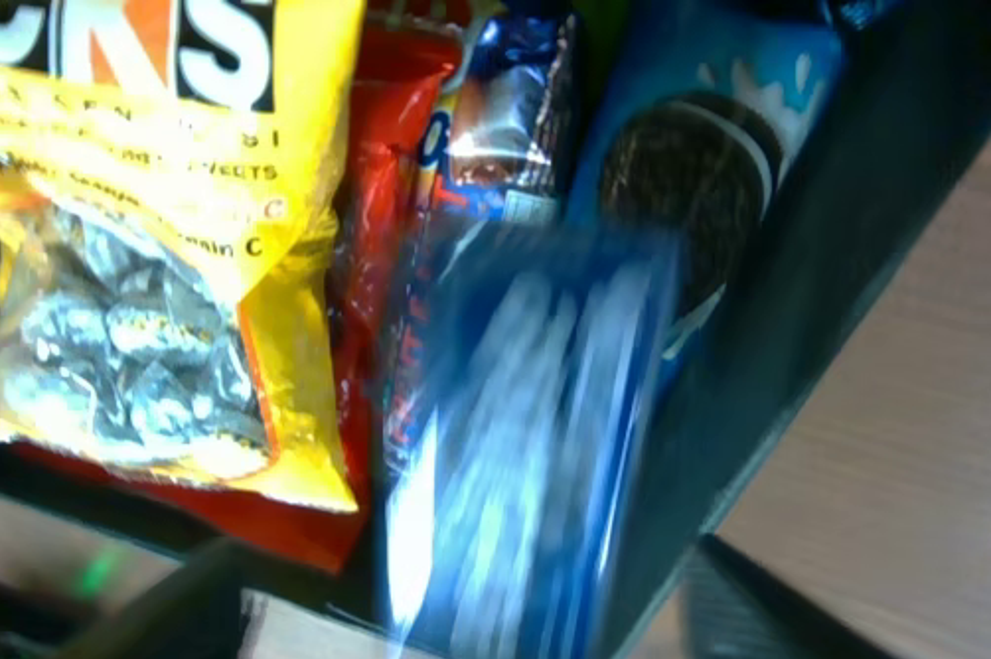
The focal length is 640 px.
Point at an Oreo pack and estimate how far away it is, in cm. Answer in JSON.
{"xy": [727, 72], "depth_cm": 11.3}
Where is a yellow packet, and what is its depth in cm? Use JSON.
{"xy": [8, 101], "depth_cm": 10.2}
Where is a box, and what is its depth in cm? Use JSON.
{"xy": [946, 62], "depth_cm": 9.4}
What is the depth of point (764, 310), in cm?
12.8
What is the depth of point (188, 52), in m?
0.092
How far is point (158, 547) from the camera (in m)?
0.186
